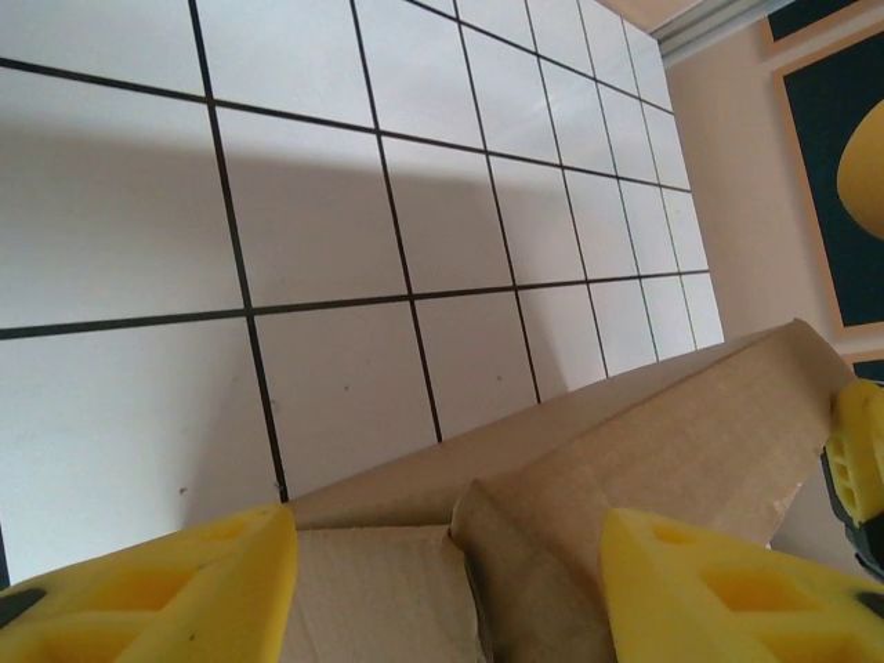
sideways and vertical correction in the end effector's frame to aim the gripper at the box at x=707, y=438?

Right by 2.9 inches; down by 0.9 inches.

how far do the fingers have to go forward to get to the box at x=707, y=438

2.2 inches.

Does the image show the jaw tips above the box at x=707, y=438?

No.

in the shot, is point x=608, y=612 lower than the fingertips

Yes.

